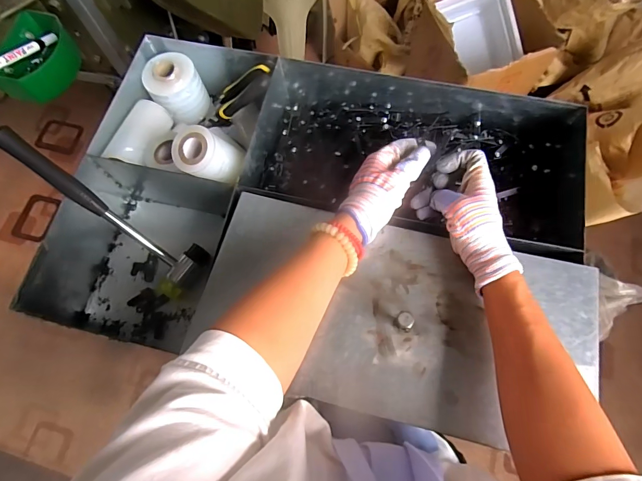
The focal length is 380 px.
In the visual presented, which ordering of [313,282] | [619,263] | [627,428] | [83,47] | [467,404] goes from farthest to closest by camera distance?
1. [619,263]
2. [627,428]
3. [83,47]
4. [467,404]
5. [313,282]

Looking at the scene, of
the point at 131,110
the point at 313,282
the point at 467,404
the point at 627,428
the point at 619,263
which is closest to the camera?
the point at 313,282

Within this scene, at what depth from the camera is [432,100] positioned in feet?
1.753

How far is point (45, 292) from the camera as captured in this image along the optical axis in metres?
0.497

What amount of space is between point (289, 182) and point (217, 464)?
1.253 feet

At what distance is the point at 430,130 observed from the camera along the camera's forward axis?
521 millimetres

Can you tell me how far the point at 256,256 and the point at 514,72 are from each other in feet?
3.131

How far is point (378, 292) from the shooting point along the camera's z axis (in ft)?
1.340

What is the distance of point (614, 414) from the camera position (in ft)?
4.090

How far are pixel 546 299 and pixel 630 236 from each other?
4.461ft

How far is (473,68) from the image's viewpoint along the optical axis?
130.2cm

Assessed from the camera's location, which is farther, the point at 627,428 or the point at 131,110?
the point at 627,428

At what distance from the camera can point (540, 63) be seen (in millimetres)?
1025

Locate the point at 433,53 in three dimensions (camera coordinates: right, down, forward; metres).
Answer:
(0.327, -0.544, 1.092)

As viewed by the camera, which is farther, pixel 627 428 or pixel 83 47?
pixel 627 428

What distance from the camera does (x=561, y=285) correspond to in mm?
399

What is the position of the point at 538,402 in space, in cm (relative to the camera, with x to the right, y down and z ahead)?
(17.0, 12.7, 29.4)

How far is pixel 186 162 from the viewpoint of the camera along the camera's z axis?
0.446 m

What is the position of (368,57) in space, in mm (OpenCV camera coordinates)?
(172, -660, 1357)

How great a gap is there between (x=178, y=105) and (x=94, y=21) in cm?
28.6

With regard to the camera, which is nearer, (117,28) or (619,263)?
(117,28)

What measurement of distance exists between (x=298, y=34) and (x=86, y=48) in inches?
28.49

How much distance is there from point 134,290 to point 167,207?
0.443ft
